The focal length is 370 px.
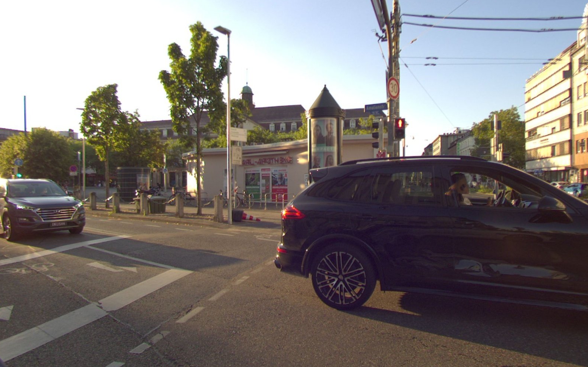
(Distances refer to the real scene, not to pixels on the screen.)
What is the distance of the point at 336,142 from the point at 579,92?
47.5 meters

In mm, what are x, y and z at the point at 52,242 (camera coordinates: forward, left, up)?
(9296, 6114, -1448)

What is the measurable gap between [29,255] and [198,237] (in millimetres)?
4008

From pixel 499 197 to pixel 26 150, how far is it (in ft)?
145

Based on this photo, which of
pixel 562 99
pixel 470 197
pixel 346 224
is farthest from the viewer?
pixel 562 99

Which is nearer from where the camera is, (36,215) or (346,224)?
(346,224)

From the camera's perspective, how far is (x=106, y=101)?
21.3m

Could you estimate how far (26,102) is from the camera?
132 feet

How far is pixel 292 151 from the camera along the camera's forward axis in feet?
79.9

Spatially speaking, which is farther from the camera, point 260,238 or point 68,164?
point 68,164

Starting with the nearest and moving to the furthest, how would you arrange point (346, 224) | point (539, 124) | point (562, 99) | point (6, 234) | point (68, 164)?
point (346, 224)
point (6, 234)
point (68, 164)
point (562, 99)
point (539, 124)

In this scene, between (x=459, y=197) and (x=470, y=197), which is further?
(x=470, y=197)

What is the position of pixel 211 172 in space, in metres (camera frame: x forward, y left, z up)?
(28.71, 6.43, 0.79)

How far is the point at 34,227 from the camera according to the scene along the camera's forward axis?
9977mm

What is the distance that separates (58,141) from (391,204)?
45091 millimetres

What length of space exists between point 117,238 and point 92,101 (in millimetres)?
14076

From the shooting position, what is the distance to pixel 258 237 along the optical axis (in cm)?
1038

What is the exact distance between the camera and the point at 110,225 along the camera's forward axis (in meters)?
13.8

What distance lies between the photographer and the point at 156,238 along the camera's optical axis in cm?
1005

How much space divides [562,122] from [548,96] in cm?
598

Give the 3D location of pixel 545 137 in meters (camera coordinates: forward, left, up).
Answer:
(56.78, -38.26, 6.81)

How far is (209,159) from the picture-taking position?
94.3 ft

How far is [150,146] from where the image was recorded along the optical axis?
108 ft
